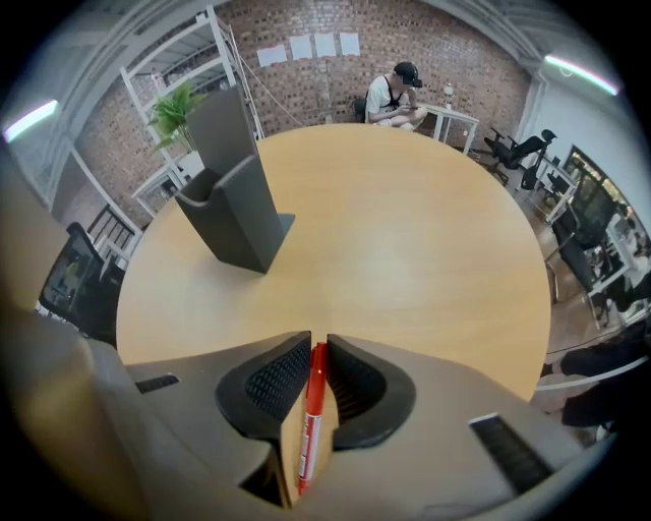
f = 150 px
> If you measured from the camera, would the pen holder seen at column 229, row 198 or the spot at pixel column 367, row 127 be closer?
The pen holder seen at column 229, row 198
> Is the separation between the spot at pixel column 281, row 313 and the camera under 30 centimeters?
Yes
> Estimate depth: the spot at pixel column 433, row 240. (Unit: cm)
15.2 centimeters
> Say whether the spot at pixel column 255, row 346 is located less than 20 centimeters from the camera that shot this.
Yes
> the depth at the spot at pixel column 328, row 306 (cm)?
13.1 centimeters
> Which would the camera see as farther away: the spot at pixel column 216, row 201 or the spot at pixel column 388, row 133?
The spot at pixel column 388, row 133
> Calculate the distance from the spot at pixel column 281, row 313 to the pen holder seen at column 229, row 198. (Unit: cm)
10.5 centimeters
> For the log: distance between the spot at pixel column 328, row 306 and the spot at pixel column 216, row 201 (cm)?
12.5 centimeters
